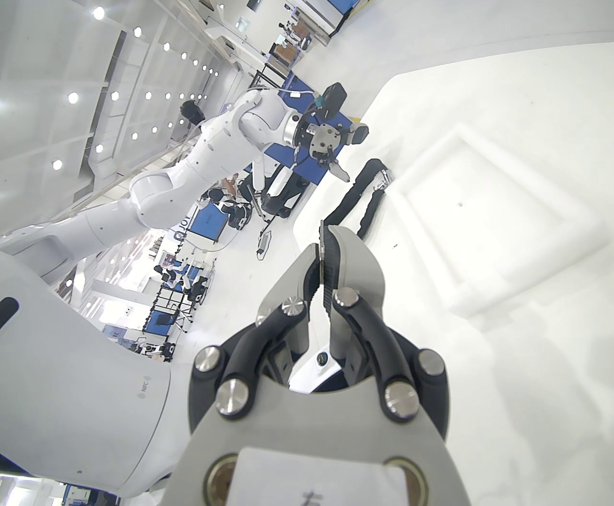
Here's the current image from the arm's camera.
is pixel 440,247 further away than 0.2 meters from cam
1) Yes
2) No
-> 1) Yes
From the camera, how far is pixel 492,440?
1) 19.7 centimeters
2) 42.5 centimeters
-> 1) 19.7 centimeters
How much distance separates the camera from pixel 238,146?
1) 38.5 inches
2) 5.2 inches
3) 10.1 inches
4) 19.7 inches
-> 4) 19.7 inches
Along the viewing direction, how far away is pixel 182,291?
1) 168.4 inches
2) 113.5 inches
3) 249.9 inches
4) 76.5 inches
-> 1) 168.4 inches
